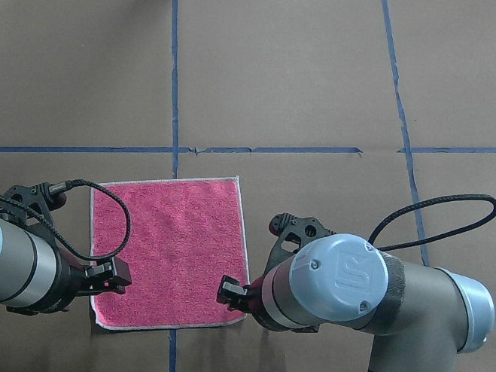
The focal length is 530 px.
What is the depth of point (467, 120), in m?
0.93
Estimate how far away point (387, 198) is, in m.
0.87
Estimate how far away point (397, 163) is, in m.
0.89
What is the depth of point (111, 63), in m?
0.96
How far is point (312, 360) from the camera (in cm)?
78.3
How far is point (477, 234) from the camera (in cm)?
85.0
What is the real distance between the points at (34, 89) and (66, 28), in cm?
13.9
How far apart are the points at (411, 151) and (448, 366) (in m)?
0.50
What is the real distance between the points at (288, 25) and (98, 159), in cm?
44.1
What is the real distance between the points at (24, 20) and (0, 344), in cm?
59.6
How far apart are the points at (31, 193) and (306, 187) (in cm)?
47.7
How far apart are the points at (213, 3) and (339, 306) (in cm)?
74.5
